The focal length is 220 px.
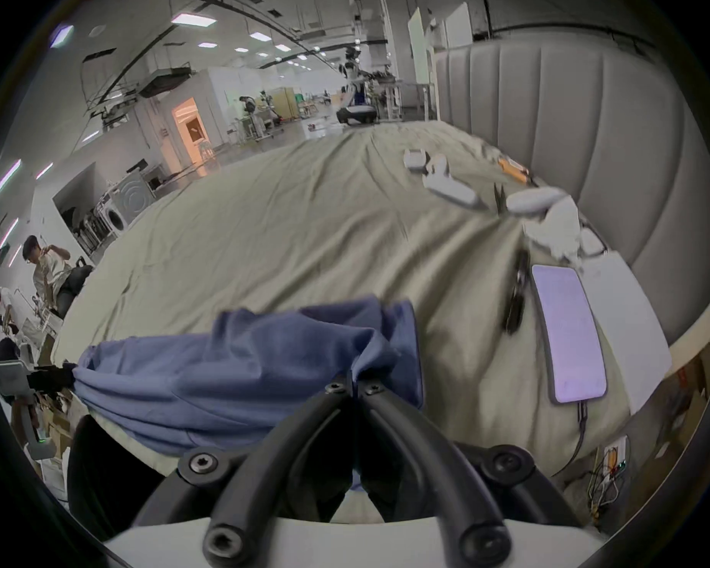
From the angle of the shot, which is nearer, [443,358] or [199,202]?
[443,358]

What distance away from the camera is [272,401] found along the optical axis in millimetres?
137

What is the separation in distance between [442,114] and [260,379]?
108.5 cm

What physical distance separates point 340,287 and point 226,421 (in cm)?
17.7

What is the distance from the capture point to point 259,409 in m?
0.13

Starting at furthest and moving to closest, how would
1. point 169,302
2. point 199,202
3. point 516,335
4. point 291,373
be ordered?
point 199,202
point 169,302
point 516,335
point 291,373

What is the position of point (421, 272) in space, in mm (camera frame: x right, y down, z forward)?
(75, -13, 238)

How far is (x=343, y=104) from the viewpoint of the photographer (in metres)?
3.01

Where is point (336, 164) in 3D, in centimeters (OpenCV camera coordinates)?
(-4.8, -31.2, 51.3)

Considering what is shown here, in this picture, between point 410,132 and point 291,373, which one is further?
point 410,132

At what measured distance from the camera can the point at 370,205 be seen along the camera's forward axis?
1.146 ft

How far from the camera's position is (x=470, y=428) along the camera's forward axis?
13.2 cm

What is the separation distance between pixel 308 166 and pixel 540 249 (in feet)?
1.88

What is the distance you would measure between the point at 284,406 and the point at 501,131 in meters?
0.73

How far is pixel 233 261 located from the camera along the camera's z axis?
31.6 centimetres

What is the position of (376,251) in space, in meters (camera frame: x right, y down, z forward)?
(0.027, -0.041, 0.274)

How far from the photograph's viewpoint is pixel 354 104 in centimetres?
303.4

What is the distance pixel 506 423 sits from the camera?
12.6cm

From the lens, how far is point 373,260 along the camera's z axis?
26.5cm

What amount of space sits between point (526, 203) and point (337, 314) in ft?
1.15

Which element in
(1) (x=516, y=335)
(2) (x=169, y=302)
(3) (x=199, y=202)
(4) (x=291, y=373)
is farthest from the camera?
(3) (x=199, y=202)

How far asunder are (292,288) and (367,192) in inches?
9.30

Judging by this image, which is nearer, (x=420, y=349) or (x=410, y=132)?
(x=420, y=349)
